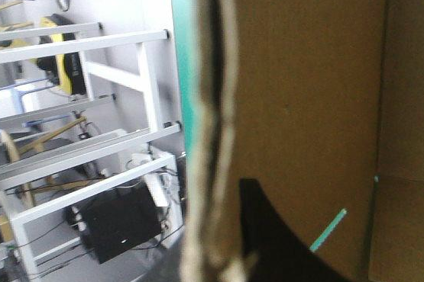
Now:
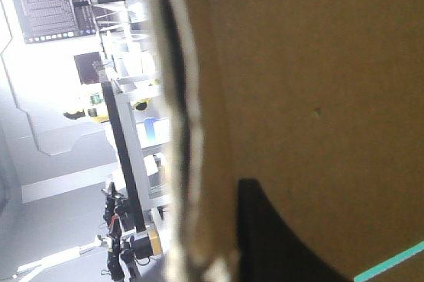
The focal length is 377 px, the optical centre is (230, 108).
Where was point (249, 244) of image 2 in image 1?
on the gripper
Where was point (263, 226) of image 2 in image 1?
on the gripper
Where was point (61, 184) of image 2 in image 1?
out of view
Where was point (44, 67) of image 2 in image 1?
out of view
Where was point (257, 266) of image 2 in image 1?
on the gripper
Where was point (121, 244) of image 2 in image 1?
out of view
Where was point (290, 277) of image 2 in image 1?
on the gripper
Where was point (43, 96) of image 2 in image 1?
out of view
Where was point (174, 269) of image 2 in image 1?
on the gripper
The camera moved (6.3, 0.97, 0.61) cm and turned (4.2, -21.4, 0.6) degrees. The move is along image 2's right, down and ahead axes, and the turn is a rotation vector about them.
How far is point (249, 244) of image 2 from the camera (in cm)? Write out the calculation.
Match in image 1: it moves with the camera, so can't triangulate
Estimated depth ≈ 8.2 cm
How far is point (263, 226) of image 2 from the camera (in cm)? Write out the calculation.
Match in image 1: it moves with the camera, so can't triangulate
Estimated depth ≈ 8.7 cm
